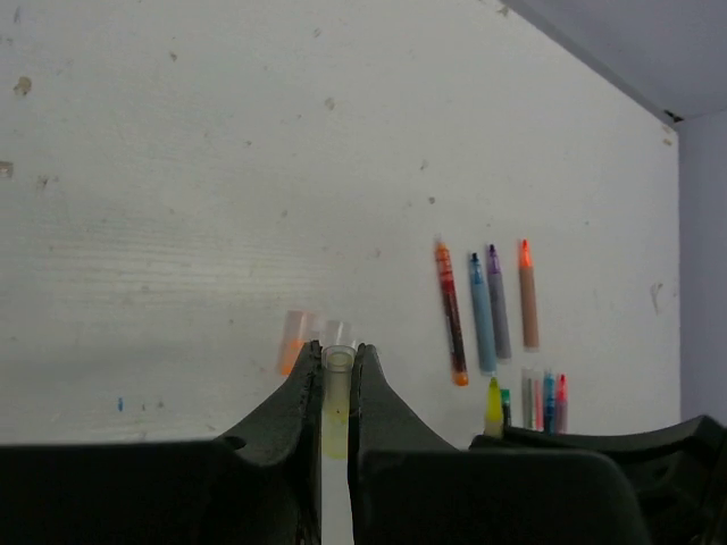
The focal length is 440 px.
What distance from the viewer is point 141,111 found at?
0.222 meters

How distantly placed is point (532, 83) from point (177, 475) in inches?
19.19

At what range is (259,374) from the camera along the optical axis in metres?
0.256

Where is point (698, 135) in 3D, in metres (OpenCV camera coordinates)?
(0.523, -0.225, 0.700)

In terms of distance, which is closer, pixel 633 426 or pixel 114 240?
pixel 114 240

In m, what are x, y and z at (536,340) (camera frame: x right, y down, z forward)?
(0.155, 0.060, 0.413)

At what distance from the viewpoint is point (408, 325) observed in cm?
32.7

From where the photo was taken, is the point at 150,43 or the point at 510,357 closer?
the point at 150,43

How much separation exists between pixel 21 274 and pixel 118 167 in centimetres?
6.5

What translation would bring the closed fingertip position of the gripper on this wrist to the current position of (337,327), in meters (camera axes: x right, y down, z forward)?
(-0.013, 0.009, 0.142)

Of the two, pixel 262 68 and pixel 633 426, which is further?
pixel 633 426

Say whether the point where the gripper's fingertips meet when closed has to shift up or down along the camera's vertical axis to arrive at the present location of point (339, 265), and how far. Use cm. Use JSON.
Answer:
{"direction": "up", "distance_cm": 3.2}

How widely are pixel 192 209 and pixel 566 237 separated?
38.0 centimetres

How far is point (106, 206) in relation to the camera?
212mm

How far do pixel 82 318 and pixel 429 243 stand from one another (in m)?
0.232

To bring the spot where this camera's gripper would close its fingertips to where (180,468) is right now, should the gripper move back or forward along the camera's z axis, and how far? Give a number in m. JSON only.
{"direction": "back", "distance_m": 0.116}

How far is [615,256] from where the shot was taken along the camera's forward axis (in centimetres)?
53.4

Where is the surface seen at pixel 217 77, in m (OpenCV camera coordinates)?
(-0.086, -0.112, 0.247)

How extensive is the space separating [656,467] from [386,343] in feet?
0.564

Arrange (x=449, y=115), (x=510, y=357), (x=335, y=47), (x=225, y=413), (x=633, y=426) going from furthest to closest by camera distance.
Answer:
(x=633, y=426)
(x=510, y=357)
(x=449, y=115)
(x=335, y=47)
(x=225, y=413)

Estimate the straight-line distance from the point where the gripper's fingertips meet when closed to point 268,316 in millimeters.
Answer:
124

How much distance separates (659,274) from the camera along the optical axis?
0.616m

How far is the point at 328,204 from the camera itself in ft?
0.948

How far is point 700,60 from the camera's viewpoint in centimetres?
54.2

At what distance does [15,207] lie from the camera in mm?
191

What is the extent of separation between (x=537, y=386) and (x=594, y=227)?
20.7cm

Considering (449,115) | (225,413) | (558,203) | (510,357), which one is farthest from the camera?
(558,203)
